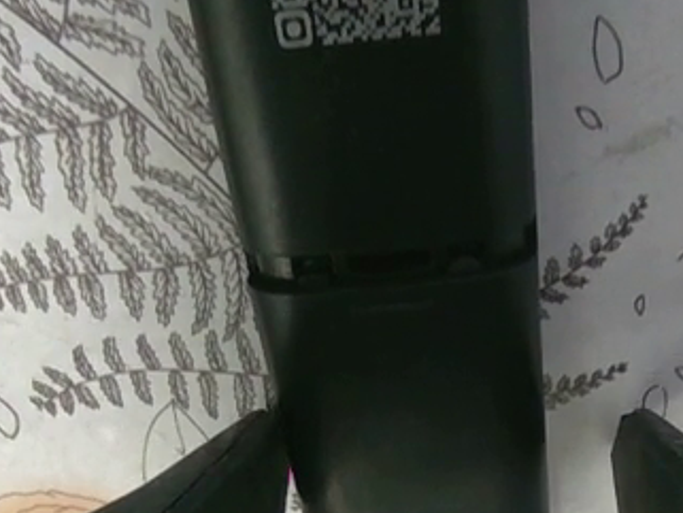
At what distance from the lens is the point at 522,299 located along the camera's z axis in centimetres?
12.3

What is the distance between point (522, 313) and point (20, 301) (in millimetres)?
75

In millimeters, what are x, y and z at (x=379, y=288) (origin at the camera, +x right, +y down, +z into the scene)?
(5, 4, 122)

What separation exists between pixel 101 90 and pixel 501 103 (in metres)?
0.054

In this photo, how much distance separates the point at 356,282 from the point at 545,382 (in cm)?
4.1

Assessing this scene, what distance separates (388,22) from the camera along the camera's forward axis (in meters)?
0.107

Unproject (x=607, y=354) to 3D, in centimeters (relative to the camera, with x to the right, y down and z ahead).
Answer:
(4.2, 1.5, 14.1)

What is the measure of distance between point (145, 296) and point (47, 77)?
3.4 centimetres

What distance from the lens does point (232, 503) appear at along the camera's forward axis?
0.114m

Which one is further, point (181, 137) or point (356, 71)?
point (181, 137)

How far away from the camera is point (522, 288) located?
0.122m

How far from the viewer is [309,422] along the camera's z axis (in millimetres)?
133

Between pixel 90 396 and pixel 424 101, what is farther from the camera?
pixel 90 396

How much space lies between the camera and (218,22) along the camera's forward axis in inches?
4.30

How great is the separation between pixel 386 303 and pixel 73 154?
0.048 metres

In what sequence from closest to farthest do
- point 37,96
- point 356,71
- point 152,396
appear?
point 356,71 → point 37,96 → point 152,396

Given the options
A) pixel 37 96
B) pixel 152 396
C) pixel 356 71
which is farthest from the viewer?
pixel 152 396

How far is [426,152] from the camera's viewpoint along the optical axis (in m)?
0.113

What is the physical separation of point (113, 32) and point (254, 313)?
0.135 ft

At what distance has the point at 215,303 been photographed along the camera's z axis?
0.142 metres

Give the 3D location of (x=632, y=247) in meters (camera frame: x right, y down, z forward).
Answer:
(0.043, -0.001, 0.133)

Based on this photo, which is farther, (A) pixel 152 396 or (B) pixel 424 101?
(A) pixel 152 396

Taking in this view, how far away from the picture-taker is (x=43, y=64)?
12.8 centimetres
